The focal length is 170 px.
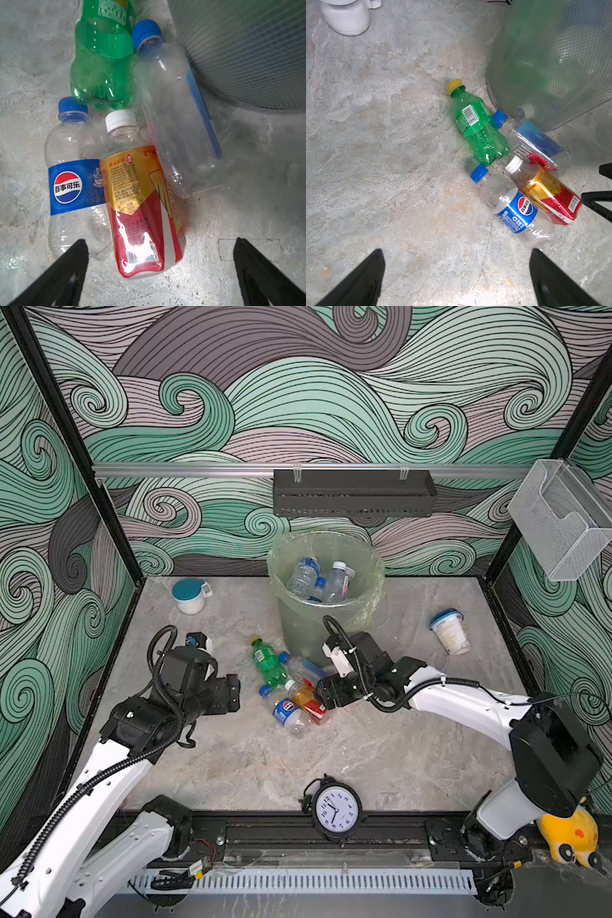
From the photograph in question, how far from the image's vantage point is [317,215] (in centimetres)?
25.4

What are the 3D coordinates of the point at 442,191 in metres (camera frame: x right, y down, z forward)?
(-0.030, 0.063, 0.302)

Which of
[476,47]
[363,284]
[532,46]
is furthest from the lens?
[476,47]

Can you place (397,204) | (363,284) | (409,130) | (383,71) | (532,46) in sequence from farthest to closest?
(383,71) > (409,130) > (397,204) > (532,46) > (363,284)

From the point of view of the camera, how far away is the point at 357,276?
6.9 cm

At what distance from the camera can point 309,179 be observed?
0.27 meters

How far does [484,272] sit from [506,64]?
1.086ft

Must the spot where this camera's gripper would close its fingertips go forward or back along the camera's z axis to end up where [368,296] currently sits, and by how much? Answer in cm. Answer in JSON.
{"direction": "back", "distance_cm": 1.7}

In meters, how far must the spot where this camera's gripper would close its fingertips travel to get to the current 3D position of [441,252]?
0.21

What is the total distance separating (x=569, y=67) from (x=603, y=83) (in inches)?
1.75

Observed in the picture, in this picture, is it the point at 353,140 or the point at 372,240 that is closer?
the point at 372,240

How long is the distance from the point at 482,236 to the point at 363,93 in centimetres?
32.5

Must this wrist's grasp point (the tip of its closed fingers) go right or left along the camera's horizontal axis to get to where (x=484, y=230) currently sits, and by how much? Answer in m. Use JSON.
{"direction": "right", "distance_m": 0.046}

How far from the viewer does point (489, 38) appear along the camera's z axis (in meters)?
0.43

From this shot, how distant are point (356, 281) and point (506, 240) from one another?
28.2 cm

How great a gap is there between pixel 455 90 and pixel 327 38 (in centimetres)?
27.3

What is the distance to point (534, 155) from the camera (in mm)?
307

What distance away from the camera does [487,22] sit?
0.44 m

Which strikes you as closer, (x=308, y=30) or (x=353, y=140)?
(x=353, y=140)

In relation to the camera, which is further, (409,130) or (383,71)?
(383,71)

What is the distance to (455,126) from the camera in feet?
1.12

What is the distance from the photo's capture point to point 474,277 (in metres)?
0.27

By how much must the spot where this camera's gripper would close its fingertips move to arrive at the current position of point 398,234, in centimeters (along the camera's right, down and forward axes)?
(-9.4, 6.9, 17.6)

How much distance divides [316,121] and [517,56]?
1.147 ft

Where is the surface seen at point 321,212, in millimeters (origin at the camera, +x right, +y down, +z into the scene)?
(-210, 84, 257)

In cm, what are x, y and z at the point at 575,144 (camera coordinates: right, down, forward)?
(26.1, -1.8, 38.9)

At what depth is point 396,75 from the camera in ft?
1.14
